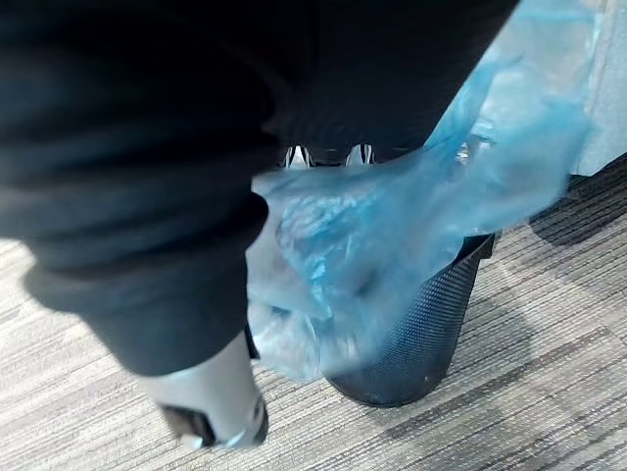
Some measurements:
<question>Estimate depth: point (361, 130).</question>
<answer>Depth: 0.079 m.</answer>
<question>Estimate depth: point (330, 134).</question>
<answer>Depth: 0.078 m.</answer>
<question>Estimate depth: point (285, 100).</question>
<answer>Depth: 0.056 m.</answer>
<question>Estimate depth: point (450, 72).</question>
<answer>Depth: 0.062 m.</answer>
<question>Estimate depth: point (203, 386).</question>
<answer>Depth: 0.102 m.</answer>
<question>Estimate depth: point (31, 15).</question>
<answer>Depth: 0.040 m.</answer>
